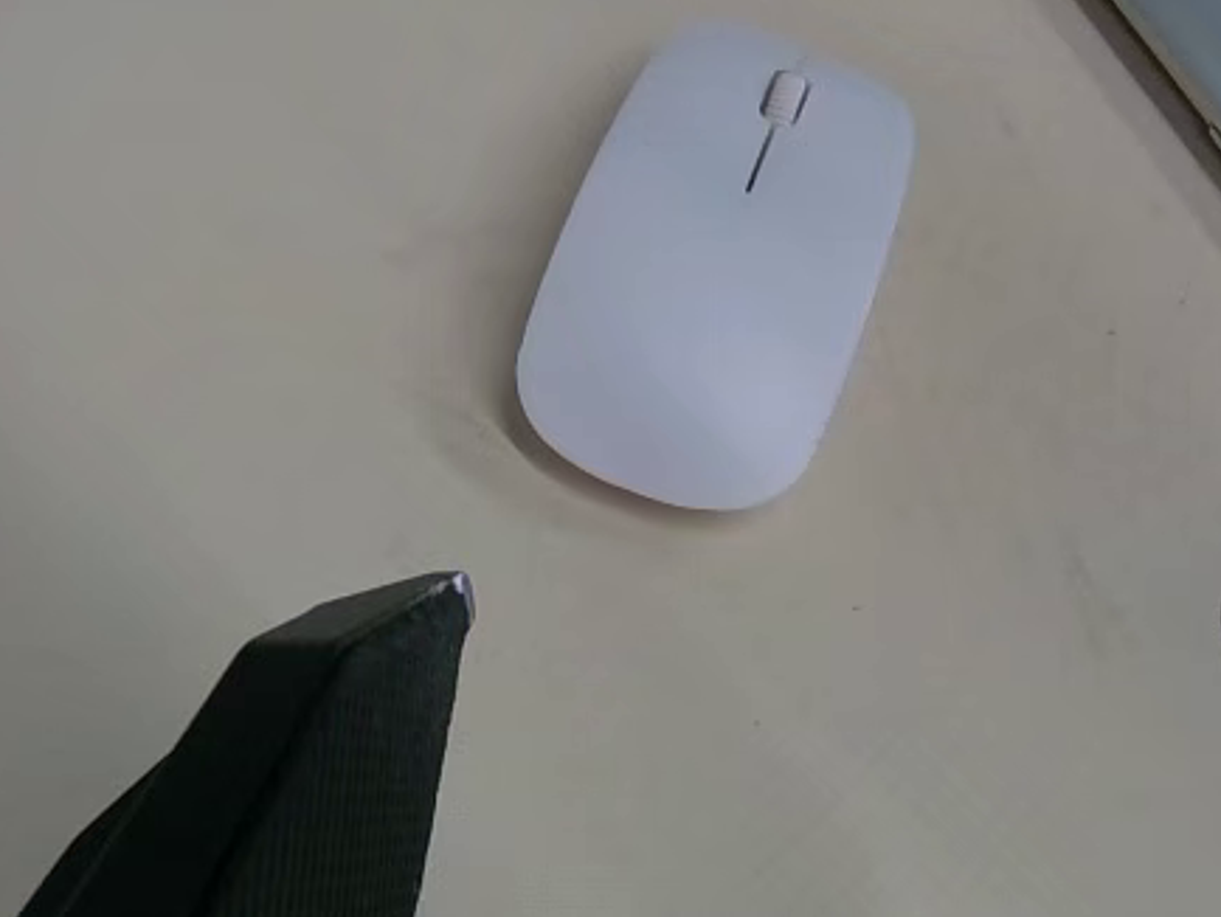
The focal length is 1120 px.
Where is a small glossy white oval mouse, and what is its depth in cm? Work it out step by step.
Position in the image: (718, 260)
Edge pixels: (568, 211), (863, 329)
Apparent size = sqrt((863 - 568)**2 + (329 - 211)**2) = 318 px
Real size ~ 5.5 cm
Distance from the camera = focal length * real size / apparent size = 1120 * 5.5 / 318 = 19.4 cm
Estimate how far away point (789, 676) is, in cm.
17.5
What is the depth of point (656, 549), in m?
0.18
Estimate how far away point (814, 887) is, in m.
0.16
